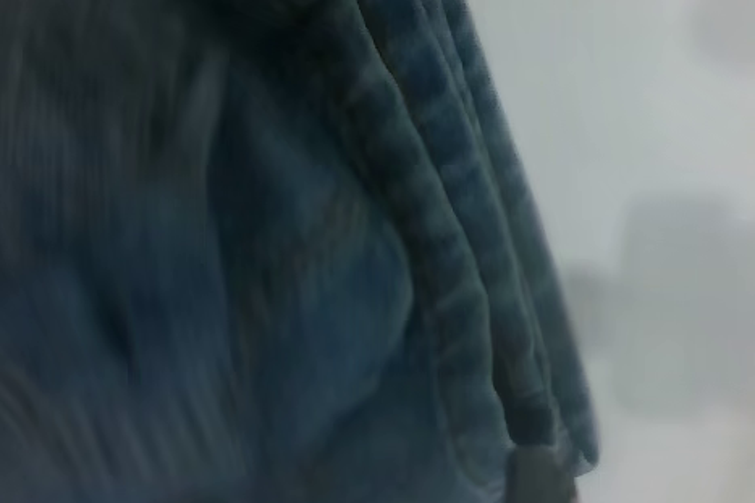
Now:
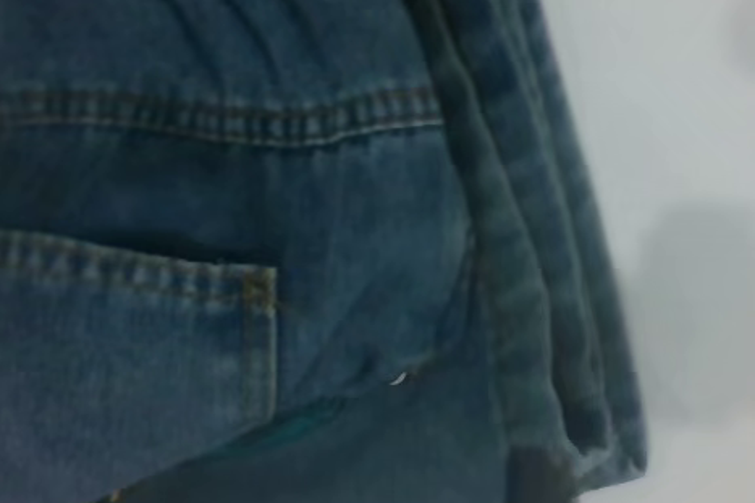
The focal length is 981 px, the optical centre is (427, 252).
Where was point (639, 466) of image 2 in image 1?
[590, 459]
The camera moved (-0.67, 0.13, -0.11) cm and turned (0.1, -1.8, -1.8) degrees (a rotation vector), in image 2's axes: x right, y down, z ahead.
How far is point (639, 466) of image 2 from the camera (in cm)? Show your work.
Match in image 1: (590, 459)
Lens distortion: small
Corrected for the turn = (590, 459) rotated by (-0.1, 1.8, 1.8) degrees = (615, 467)
Shift in x = 615 - 639 = -24 px
Pixels from centre = 615 - 427 = 188 px
Depth = (focal length * move right - pixels from centre * move ahead) / shift = (981 * (-0.67) - 188 * (-0.11)) / (-24) = (-657.27 - (-20.68)) / (-24) = -636.59 / (-24) = 26.5 cm
